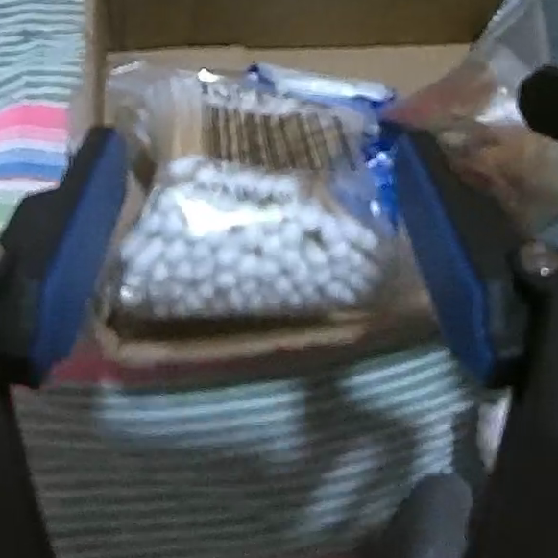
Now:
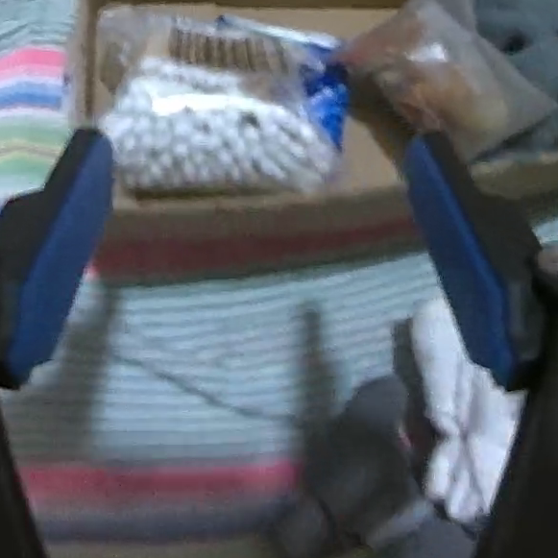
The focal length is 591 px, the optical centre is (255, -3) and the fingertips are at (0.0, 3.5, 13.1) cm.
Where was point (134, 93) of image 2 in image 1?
[165, 209]
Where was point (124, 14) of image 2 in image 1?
[138, 71]
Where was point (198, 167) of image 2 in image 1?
[248, 296]
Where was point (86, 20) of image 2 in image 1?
[93, 73]
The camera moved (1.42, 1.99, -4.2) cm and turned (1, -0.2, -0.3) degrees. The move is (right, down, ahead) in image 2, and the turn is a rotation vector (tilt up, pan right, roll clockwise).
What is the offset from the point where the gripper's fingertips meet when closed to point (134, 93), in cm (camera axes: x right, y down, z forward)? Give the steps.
Match in image 1: (165, 209)
Lens distortion: noticeable, but triangulation still works here
Without the rotation = (165, 209) rotated by (-1, 0.2, 0.3) degrees = (165, 220)
Parallax in y = 220 - 93 = 127 px
Pixels from centre = 220 - (-3) = 223 px
Depth = (focal length · move down - pixels from centre · move ahead) / parallax = (591 · 1.99 - 223 · (-4.2)) / 127 = (1176.09 - (-936.6)) / 127 = 2112.69 / 127 = 16.6 cm
Right of the camera = (x - centre x) · depth / focal length = (134 - 255) · 16.6 / 591 = -3.4 cm
Down from the camera = (y - centre y) · depth / focal length = (93 - (-3)) · 16.6 / 591 = 2.7 cm
From the fingertips = (right, down, depth) - fingertips = (-3.4, 2.7, 16.6) - (0.0, 3.5, 13.1) = (-3.4, -0.8, 3.5) cm
Would the fingertips close on that exact spot? no
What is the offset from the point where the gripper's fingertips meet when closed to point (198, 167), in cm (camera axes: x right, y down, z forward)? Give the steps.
Match in image 1: (248, 296)
Lens distortion: too large to triangulate
Estimated depth ≈ 15.7 cm
Right of the camera ≈ -1.6 cm
Down from the camera ≈ 4.7 cm
From the fingertips = (right, down, depth) - fingertips = (-1.6, 4.7, 15.7) - (0.0, 3.5, 13.1) = (-1.6, 1.2, 2.6) cm
Would the fingertips close on that exact spot? no
